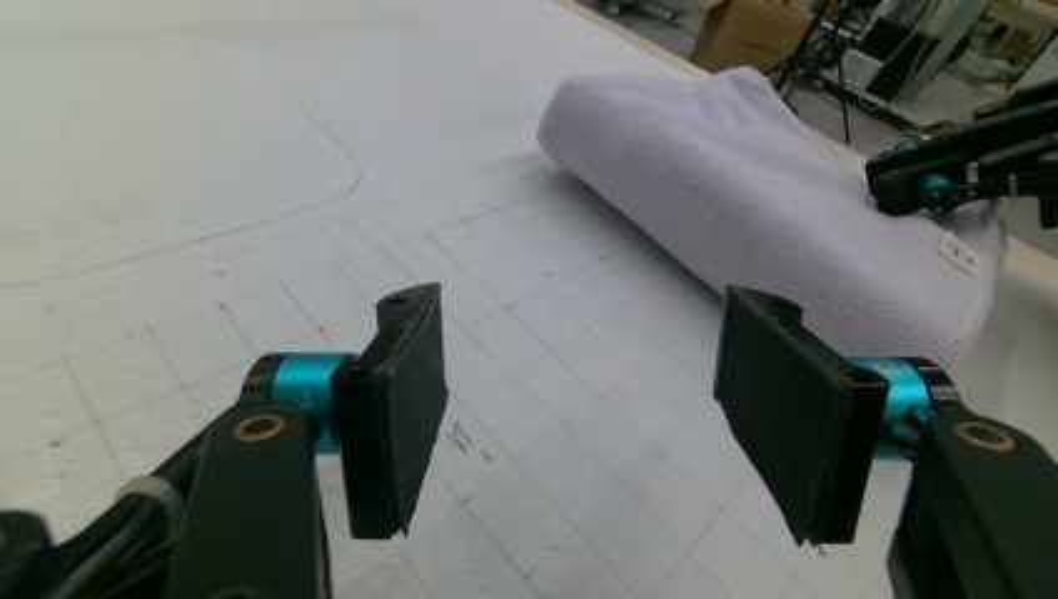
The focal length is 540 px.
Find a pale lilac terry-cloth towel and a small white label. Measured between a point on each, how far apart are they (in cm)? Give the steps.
Pale lilac terry-cloth towel: at (694, 153), depth: about 22.7 cm
Small white label: at (956, 250), depth: about 24.2 cm
Offset in the image plane: about 12.9 cm
Depth offset = 24.2 - 22.7 = 1.5 cm
Distance = sqrt(offset in the image plane^2 + depth offset^2) = sqrt(12.9^2 + 1.5^2) = 13.0 cm
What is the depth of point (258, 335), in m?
0.162
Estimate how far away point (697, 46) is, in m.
2.659
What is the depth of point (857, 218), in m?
0.248
